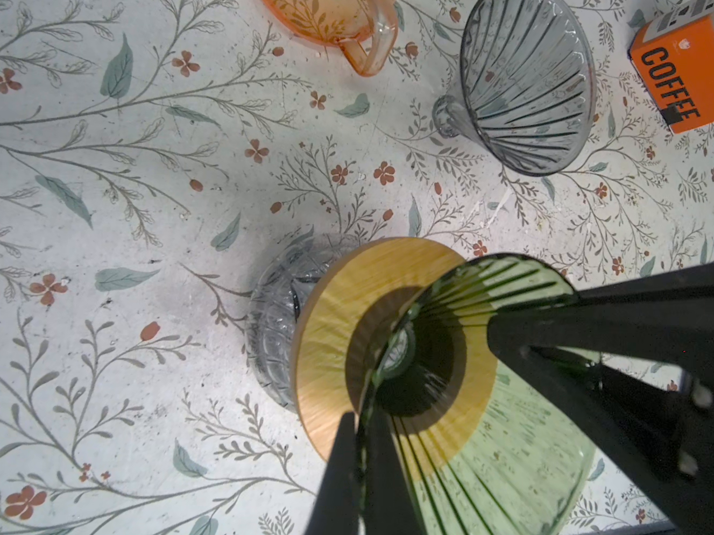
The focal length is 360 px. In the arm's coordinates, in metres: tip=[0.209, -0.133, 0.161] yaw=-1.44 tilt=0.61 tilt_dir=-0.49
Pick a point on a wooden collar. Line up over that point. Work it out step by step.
Wooden collar: at (336, 306)
Spot straight below the gripper: (310, 372)
Offset right in the picture ≈ 0.010 m
Offset up in the picture ≈ 0.023 m
Picture right, in the arm's axes = (cos(yaw), sin(yaw)) = (cos(-1.44), sin(-1.44)) = (0.130, -0.991)
Picture up, in the arm's axes = (-sin(yaw), cos(yaw)) = (0.991, 0.130)
Move = offset right × picture right + offset up × picture up = 0.010 × (0.130, -0.991) + 0.023 × (0.991, 0.130) = (0.024, -0.007) m
Target = tip + move = (0.209, -0.133) + (0.024, -0.007) = (0.233, -0.140) m
Distance to move = √(0.024² + (-0.007)²) = 0.025 m
Lined up before moving (within 0.02 m)? 0.025 ≥ 0.02, so no
